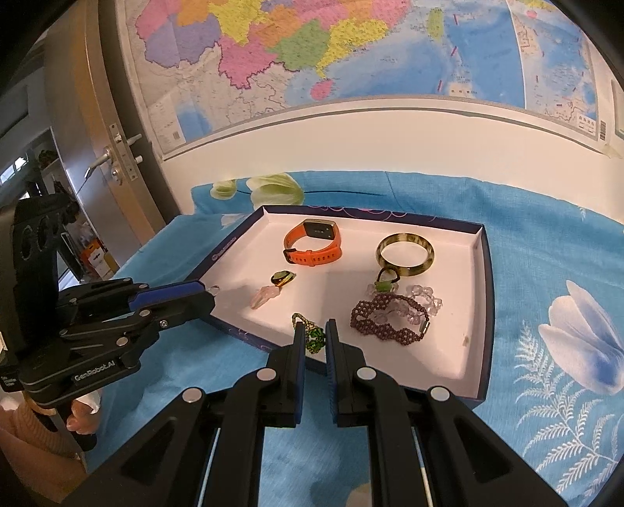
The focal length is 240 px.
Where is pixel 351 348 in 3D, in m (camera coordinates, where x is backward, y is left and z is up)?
(-0.098, -0.016, -0.033)

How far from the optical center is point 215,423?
6.4cm

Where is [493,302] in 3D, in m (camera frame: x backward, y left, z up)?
(-0.142, -0.136, -0.025)

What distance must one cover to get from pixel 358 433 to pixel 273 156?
1.347 feet

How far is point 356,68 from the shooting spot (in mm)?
225

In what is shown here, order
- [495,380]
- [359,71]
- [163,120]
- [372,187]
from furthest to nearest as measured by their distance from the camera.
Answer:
[163,120] → [372,187] → [359,71] → [495,380]

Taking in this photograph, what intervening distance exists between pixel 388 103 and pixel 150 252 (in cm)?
48.2

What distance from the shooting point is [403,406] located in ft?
0.201

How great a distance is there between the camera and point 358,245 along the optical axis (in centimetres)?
26.8

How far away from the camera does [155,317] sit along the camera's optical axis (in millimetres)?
118

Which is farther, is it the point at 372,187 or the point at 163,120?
the point at 163,120

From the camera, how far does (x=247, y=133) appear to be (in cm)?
37.0

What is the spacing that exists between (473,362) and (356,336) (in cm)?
9.8

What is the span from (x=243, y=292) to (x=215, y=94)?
14.71 inches

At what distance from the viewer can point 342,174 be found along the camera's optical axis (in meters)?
0.341

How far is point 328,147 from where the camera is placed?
330 mm

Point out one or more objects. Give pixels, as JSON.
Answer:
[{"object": "metal handle", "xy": [99, 161]}]

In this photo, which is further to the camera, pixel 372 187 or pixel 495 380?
pixel 372 187
